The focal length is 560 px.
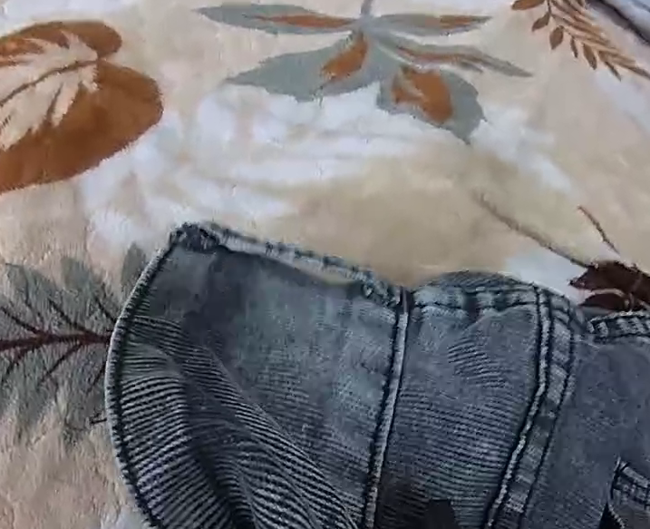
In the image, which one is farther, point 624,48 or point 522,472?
point 624,48

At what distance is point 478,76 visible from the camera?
286 millimetres

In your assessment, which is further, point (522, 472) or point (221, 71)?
point (221, 71)

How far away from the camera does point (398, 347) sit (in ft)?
0.48

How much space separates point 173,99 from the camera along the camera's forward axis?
231mm

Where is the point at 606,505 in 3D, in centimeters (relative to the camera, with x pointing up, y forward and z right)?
(-7.1, 14.5, 8.8)

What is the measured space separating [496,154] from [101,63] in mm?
186

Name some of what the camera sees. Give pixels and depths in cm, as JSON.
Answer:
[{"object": "cream blanket", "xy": [247, 158], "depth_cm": 22.0}, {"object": "pants", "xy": [384, 404], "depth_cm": 13.9}]

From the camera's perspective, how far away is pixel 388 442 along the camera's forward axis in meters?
0.13

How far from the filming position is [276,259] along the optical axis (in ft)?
0.52

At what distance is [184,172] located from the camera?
211 mm

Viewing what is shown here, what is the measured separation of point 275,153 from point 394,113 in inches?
2.49

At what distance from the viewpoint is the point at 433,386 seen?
14.1cm

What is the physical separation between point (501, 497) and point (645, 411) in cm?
7.6

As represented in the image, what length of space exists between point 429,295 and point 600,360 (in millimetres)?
58

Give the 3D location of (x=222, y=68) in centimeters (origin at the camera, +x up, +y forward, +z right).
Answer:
(9.4, 24.9, -4.7)

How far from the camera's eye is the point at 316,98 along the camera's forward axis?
24.9cm
